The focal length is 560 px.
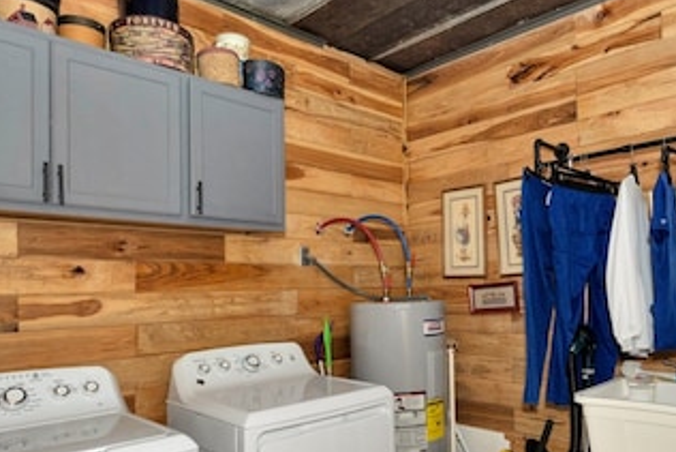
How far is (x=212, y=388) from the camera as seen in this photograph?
6.98 ft

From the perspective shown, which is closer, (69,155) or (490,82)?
(69,155)

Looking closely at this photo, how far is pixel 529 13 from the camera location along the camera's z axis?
2.63 metres

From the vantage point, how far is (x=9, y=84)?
1.78 m

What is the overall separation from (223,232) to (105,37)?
2.72 feet

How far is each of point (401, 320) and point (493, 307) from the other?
560 millimetres

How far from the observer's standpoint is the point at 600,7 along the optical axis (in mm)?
2445

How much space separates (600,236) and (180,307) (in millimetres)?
1731

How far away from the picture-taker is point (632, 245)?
6.50 feet

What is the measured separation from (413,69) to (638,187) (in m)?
1.56

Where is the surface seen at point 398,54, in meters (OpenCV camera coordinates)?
(0.35, -0.90, 3.06)

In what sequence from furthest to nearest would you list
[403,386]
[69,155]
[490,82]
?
[490,82] > [403,386] > [69,155]

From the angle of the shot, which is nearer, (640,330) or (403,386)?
(640,330)

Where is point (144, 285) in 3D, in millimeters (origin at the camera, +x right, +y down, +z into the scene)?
(-731, 243, 2248)

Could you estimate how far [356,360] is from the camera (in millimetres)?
2577

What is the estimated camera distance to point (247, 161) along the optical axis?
2290 mm

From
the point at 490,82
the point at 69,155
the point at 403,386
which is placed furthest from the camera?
the point at 490,82

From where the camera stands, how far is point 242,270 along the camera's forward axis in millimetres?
2517

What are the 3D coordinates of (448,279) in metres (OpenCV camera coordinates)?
(0.61, 0.30, 2.95)

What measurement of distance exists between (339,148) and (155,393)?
1462mm

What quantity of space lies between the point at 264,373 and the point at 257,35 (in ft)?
5.00

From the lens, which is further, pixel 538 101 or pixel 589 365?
pixel 538 101

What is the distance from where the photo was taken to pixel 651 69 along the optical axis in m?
2.25
